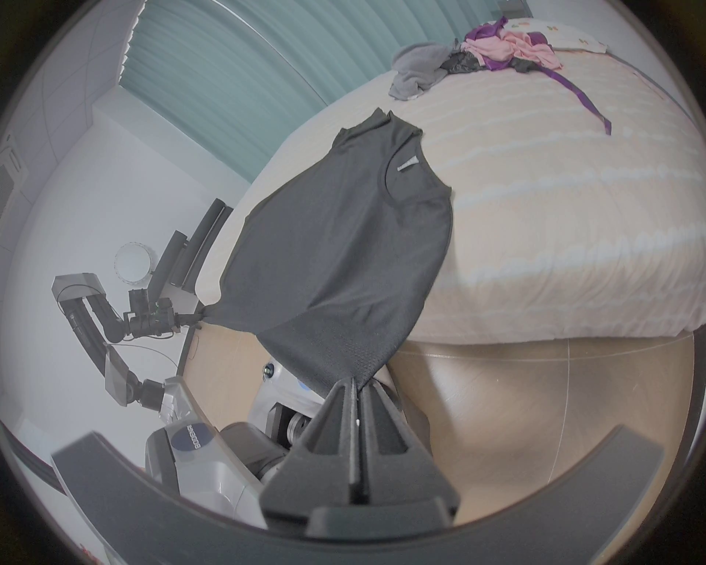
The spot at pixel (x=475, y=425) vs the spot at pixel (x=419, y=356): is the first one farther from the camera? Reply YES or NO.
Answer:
NO.
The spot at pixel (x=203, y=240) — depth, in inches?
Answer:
75.7 in.
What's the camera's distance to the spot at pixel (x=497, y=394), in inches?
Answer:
13.6 in.
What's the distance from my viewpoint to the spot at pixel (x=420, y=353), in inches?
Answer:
20.2 in.
